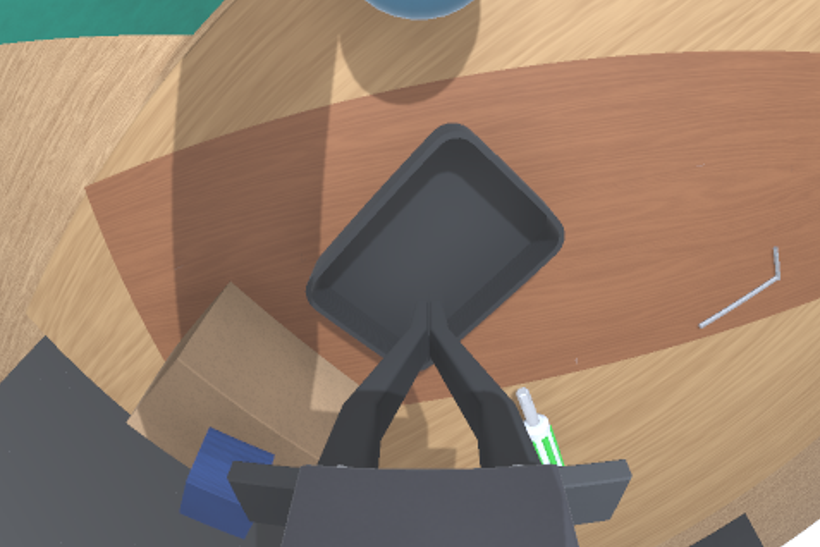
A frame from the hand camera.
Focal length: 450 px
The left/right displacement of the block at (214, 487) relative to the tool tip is 10cm to the left.
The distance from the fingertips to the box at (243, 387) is 12cm.
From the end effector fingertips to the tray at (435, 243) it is 9cm.
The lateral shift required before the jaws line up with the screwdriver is 8cm to the right.
